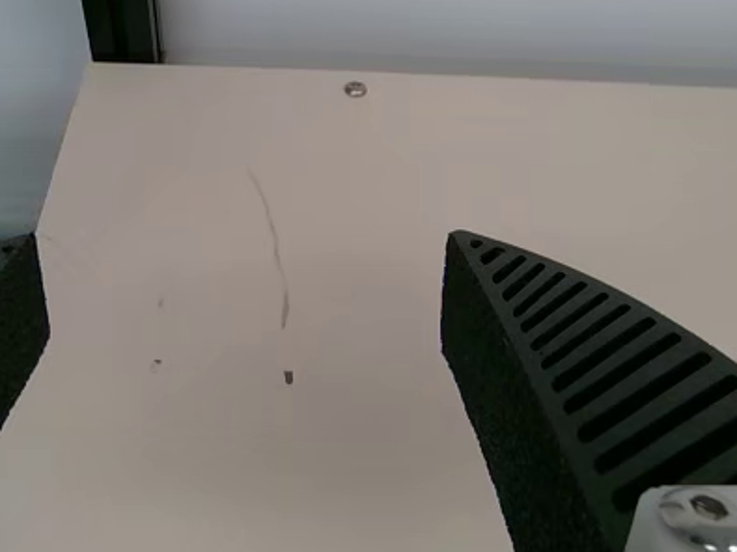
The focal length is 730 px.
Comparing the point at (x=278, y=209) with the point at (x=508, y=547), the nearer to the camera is the point at (x=508, y=547).
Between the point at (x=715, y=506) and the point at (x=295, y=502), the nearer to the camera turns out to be the point at (x=715, y=506).
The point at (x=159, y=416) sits 30.3 cm from the camera.
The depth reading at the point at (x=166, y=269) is 34.9 cm.
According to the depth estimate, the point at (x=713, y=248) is 40.9 cm from the camera.
